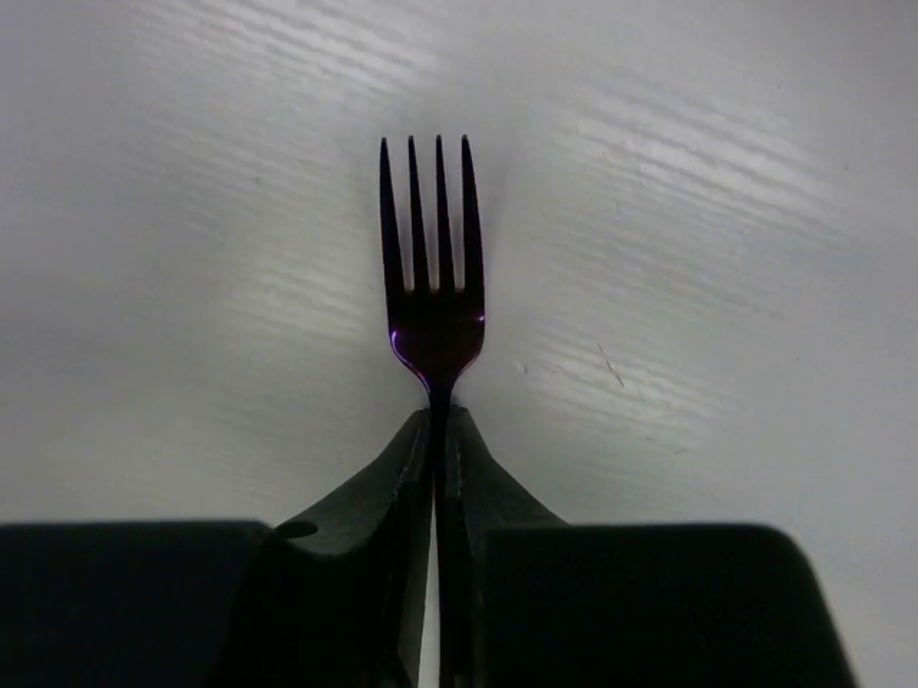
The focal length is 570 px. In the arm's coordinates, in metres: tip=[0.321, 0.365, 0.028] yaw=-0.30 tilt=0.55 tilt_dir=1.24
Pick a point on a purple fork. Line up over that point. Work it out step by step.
Purple fork: at (435, 323)
Where the gripper would land: (442, 421)
Gap right in the image: about -0.001 m
Gap up in the image: about 0.029 m
Image right, in the arm's axes = (cos(yaw), sin(yaw)) = (cos(-0.30), sin(-0.30)) = (0.955, -0.296)
Image up, in the arm's axes = (-sin(yaw), cos(yaw)) = (0.296, 0.955)
Move = gap right * image right + gap up * image up = -0.001 * (0.955, -0.296) + 0.029 * (0.296, 0.955) = (0.008, 0.028) m
Target = tip + move = (0.321, 0.365) + (0.008, 0.028) = (0.329, 0.393) m
Distance to move = sqrt(0.008^2 + 0.028^2) = 0.029 m
Lined up already (within 0.02 m)? 0.029 >= 0.02, so no
